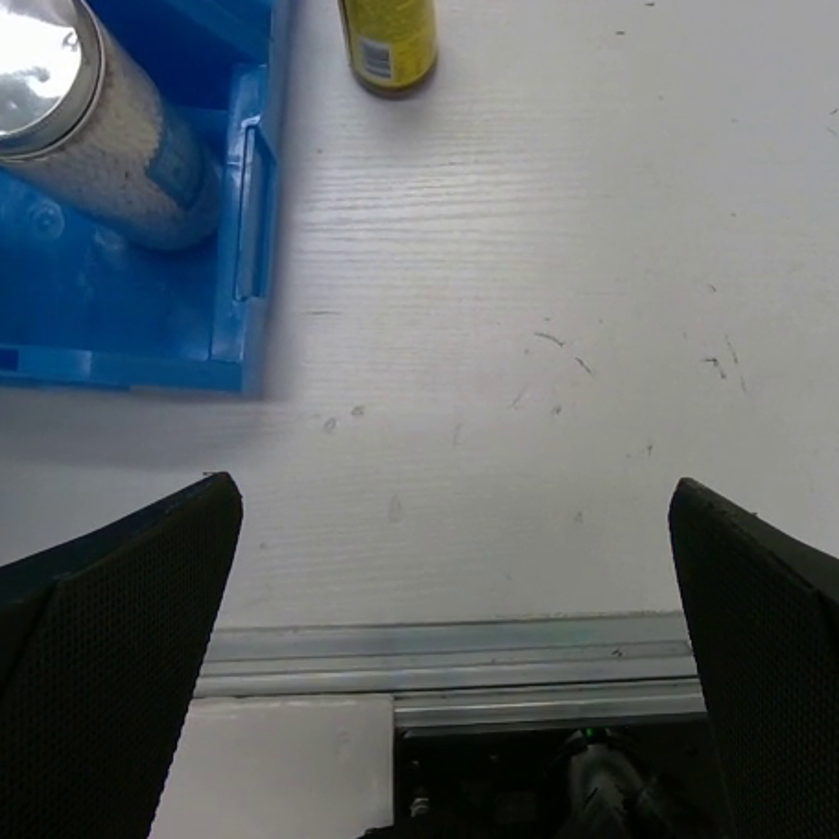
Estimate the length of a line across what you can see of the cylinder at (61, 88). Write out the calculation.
True size ≈ 5.2 cm
Edges: (16, 173), (98, 23)
Size in pixels = √((98 − 16)² + (173 − 23)²) = 171 px
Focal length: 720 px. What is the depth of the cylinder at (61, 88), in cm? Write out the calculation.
Distance = focal length × true size / size in pixels = 720 × 5.2 / 171 = 21.9 cm
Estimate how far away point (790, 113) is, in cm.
37.3
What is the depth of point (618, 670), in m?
0.375
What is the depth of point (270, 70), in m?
0.316
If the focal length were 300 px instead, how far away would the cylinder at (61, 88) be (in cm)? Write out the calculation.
Distance = focal length × true size / size in pixels = 300 × 5.2 / 171 = 9.1 cm
